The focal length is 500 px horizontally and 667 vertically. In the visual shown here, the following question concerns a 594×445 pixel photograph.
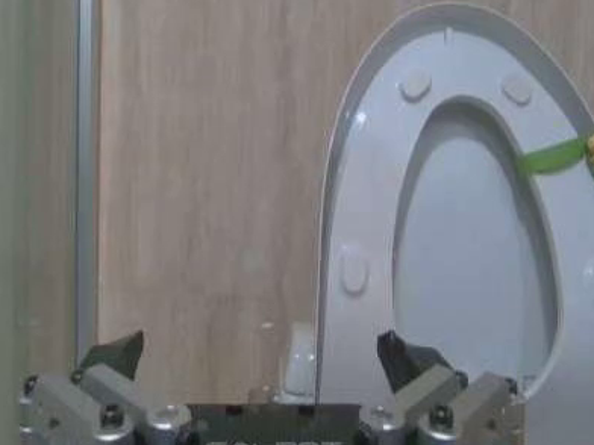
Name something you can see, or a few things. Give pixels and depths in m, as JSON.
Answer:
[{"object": "lid", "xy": [481, 277], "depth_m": 0.712}]

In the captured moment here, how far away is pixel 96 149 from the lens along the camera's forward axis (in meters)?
0.952

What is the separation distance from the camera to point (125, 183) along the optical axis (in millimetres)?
963

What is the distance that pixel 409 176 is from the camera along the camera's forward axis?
674 mm

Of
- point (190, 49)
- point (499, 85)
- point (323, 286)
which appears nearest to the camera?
point (323, 286)

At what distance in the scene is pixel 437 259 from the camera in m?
0.708

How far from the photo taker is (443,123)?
0.695 m

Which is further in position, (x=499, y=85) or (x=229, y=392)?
(x=229, y=392)

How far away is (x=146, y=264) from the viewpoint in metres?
0.978

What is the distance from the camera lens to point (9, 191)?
678mm

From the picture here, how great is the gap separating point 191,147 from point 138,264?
20.9 cm

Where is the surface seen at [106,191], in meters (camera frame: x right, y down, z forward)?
(-0.388, -0.049, 0.964)

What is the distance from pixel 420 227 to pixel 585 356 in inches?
8.73

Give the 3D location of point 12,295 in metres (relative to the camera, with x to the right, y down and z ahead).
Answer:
(-0.429, 0.083, 0.703)

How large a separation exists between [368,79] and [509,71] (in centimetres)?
18.9

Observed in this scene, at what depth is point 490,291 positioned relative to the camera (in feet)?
2.335

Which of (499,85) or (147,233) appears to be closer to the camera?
(499,85)

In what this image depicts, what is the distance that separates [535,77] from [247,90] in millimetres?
498
